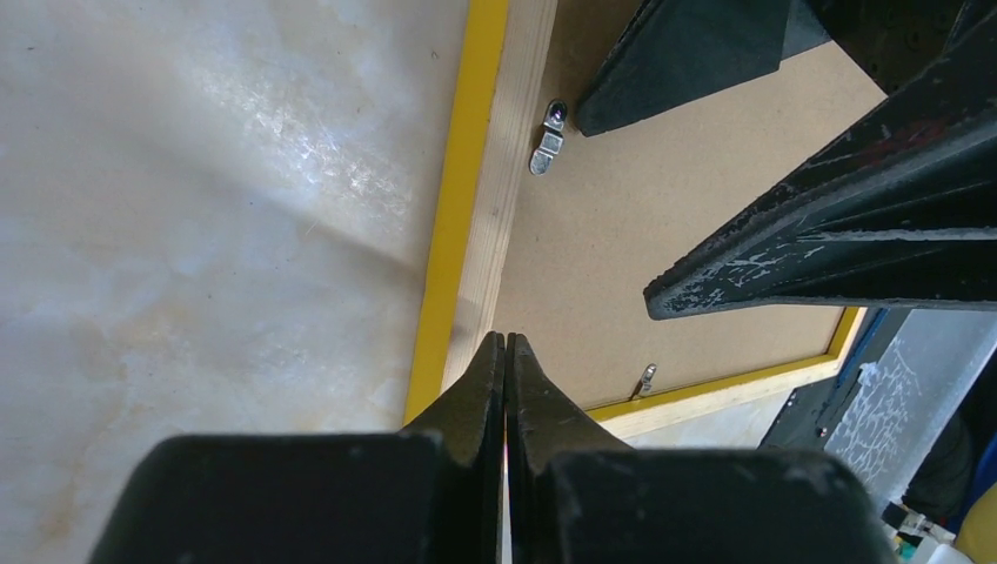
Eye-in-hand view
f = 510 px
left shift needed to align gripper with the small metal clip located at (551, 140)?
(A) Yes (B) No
(B) No
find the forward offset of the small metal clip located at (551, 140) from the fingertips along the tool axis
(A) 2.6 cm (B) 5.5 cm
(B) 5.5 cm
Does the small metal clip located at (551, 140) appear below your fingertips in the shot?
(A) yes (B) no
(B) no
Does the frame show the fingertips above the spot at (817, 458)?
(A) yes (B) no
(A) yes
